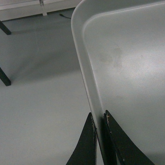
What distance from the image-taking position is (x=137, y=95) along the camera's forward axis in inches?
4.12

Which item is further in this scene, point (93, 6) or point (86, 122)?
point (93, 6)

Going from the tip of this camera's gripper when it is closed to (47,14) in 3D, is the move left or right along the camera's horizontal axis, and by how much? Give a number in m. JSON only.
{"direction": "left", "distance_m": 0.365}

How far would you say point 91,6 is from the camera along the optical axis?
0.125 meters

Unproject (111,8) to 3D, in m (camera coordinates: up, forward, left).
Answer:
(0.071, 0.132, -0.028)

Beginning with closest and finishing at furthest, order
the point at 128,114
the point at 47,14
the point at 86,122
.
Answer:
the point at 86,122, the point at 128,114, the point at 47,14

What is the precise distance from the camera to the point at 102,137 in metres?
0.084

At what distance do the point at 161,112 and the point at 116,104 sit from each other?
35 millimetres

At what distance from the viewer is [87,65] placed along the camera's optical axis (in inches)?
4.45

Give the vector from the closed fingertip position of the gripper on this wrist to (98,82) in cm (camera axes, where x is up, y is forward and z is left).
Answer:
(2.4, 1.2, -0.2)

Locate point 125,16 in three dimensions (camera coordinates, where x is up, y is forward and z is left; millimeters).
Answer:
(62, 130, -40)

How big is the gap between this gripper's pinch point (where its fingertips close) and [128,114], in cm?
2.3

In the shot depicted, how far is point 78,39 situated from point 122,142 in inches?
3.29

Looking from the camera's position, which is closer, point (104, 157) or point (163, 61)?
point (104, 157)

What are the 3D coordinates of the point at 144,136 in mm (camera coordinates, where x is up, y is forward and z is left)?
(-41, 102, -46)

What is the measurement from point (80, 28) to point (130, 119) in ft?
0.288

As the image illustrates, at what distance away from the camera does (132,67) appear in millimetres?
114

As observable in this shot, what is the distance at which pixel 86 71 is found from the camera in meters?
0.108

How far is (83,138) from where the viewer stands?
0.071 meters

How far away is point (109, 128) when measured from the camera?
77mm

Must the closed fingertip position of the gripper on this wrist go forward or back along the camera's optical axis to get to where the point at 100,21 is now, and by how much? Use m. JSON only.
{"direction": "forward", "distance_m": 0.030}

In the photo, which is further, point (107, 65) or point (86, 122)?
point (107, 65)

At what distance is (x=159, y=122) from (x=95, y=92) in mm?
54

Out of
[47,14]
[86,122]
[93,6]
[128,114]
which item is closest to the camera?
[86,122]

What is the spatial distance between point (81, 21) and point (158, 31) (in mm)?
70

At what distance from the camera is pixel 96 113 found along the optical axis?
94 mm
